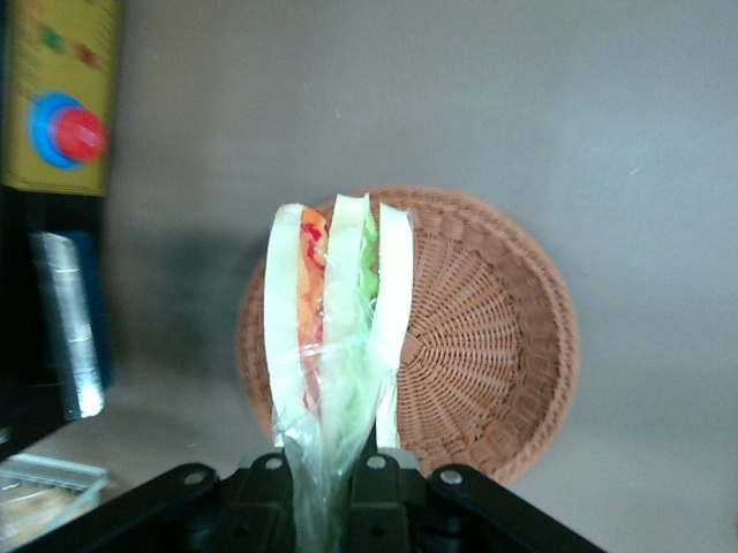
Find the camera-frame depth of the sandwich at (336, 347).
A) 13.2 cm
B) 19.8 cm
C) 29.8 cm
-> A
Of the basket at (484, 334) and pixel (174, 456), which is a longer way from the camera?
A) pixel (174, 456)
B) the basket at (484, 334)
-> A
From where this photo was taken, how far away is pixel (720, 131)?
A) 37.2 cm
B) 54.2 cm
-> A
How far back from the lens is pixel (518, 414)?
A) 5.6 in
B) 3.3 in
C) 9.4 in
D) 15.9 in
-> D
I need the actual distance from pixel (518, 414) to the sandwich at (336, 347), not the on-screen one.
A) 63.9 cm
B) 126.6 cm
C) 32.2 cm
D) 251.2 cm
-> C
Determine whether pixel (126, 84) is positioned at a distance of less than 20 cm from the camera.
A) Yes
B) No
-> B
